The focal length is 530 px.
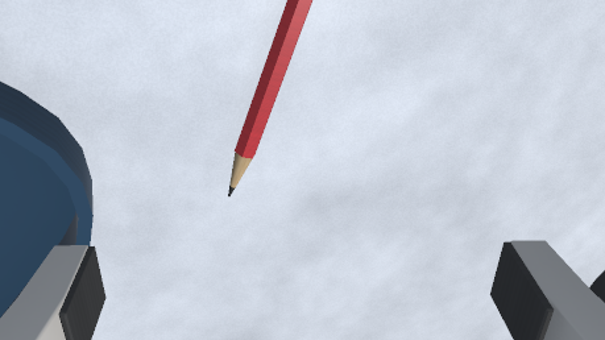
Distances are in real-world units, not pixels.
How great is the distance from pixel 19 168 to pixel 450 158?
0.191m

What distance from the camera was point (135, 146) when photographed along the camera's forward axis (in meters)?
0.198

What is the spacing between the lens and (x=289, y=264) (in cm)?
26.7

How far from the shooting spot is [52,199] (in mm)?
196

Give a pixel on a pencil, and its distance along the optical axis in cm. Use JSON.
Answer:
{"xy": [284, 45], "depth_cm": 18.6}

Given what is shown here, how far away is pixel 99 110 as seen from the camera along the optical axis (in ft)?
0.606

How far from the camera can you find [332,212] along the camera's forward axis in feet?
0.841

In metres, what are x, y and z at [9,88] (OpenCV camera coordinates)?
(-0.098, -0.027, 0.167)

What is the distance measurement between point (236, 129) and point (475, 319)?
232 mm

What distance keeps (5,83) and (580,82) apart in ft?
0.819

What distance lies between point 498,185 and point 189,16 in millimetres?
189

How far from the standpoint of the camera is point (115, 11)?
6.57 inches

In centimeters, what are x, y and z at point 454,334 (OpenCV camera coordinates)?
(9.9, 10.8, 36.1)

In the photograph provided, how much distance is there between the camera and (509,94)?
25.0 cm

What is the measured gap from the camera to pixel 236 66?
194 mm
